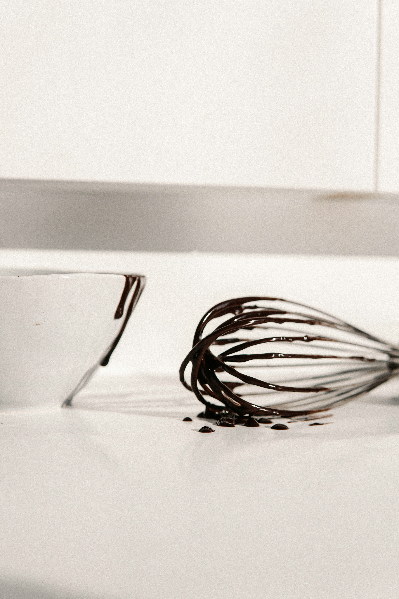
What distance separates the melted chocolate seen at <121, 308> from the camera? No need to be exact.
0.45 m
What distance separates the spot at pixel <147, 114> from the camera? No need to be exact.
0.49 m
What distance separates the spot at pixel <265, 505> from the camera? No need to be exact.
0.32 m
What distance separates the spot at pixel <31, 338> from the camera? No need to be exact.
0.42 m
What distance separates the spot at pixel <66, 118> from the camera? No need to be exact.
0.49 m
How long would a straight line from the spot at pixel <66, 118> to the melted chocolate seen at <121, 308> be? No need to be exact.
0.12 m
